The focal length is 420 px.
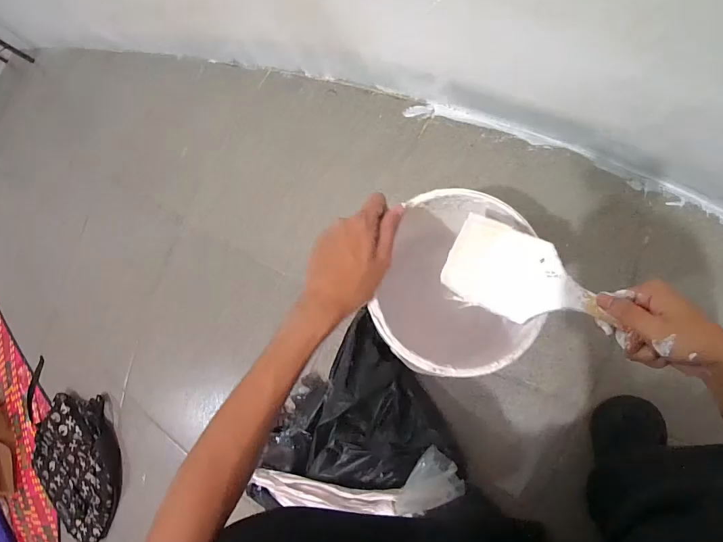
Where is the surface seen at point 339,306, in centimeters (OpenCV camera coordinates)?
(-1.8, 2.9, 34.3)

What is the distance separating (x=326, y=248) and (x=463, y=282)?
0.127m

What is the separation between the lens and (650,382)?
0.466 m

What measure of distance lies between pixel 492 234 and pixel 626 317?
5.50 inches

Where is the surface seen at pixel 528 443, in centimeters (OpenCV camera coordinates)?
(22.5, 24.8, 51.7)

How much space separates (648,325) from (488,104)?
0.448 meters

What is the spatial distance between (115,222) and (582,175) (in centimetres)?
101.9

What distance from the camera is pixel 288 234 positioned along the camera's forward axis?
71.6 cm

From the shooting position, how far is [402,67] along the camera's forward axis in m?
0.621

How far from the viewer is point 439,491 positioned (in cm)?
47.0

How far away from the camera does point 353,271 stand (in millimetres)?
352

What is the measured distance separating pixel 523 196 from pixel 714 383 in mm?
408

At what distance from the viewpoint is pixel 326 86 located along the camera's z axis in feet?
2.490

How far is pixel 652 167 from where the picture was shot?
499 mm

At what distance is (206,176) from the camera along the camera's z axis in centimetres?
81.8

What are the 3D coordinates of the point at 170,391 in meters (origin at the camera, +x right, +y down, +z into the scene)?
(-0.385, 0.233, 0.739)

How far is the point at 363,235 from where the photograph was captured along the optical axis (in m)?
0.365
